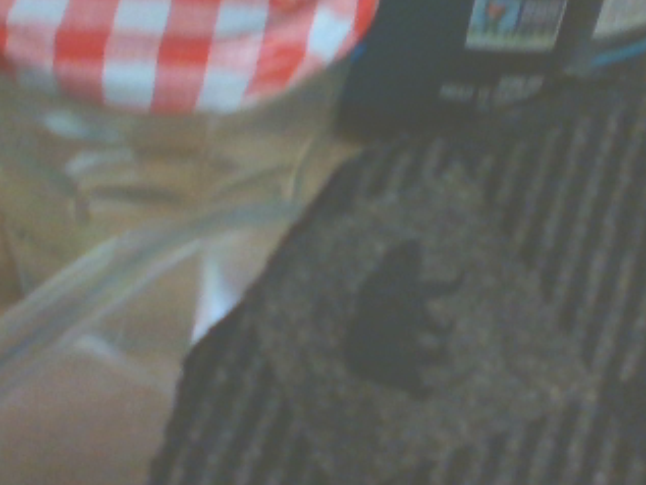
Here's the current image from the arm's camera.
How far do you reckon the spot at pixel (190, 223) is from the spot at pixel (168, 7)?
A) 0.059 meters
B) 0.012 meters
C) 0.027 meters
C) 0.027 meters
Are the camera and the spot at pixel (168, 7) separated by more than 0.067 meters?
A) No
B) Yes
B) Yes
Which one is less deep in the scene, the spot at pixel (398, 125) or the spot at pixel (255, 200)?
A) the spot at pixel (255, 200)
B) the spot at pixel (398, 125)
A) the spot at pixel (255, 200)
Depth estimate for the spot at pixel (117, 212), please.
A) 0.201 meters
B) 0.139 meters
C) 0.289 meters
B) 0.139 meters
How far does the camera sit from the spot at pixel (172, 76)?
A) 0.398 meters
B) 0.121 meters
C) 0.722 meters
D) 0.219 meters
B) 0.121 meters
Looking at this photo, what's the depth of the spot at pixel (190, 223)?
A) 0.253 meters
B) 0.140 meters
B) 0.140 meters
